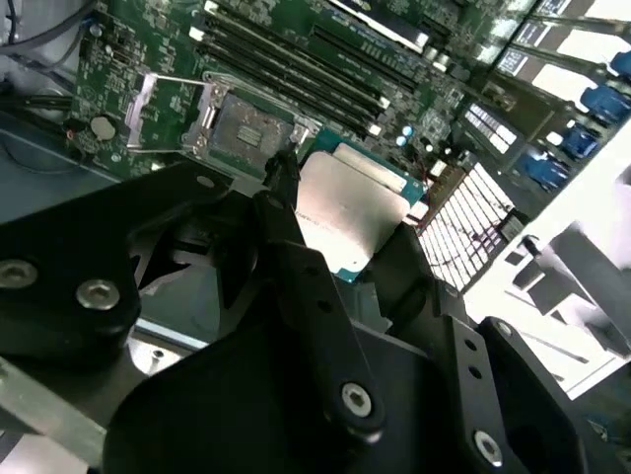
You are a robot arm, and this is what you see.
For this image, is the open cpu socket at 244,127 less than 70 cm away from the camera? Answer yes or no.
Yes
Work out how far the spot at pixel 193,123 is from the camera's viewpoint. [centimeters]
Approx. 31.6 cm
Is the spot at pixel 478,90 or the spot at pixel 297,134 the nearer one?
The spot at pixel 478,90
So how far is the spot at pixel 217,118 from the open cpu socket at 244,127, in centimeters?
Approx. 2.3 cm
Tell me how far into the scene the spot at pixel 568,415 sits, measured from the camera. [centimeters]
Approx. 8.8 cm
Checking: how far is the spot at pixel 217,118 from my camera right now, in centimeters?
Approx. 32.0 cm
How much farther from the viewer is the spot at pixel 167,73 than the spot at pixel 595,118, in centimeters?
Approx. 10.7 cm
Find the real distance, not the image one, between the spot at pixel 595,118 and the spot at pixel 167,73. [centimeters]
Approx. 29.1 cm
